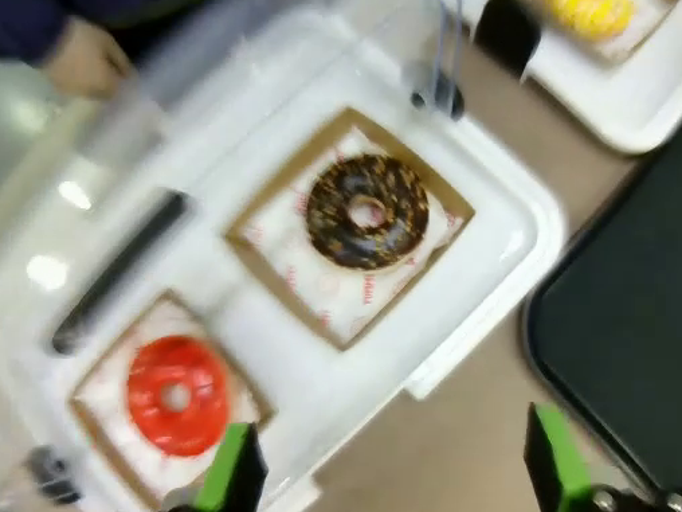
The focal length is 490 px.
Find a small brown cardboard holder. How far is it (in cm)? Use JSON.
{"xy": [349, 118], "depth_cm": 36.7}
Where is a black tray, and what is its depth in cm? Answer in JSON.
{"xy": [654, 327], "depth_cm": 35.1}
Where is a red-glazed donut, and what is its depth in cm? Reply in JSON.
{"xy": [176, 379], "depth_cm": 34.1}
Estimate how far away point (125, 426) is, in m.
0.367
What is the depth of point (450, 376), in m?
0.362
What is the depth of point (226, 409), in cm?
34.3
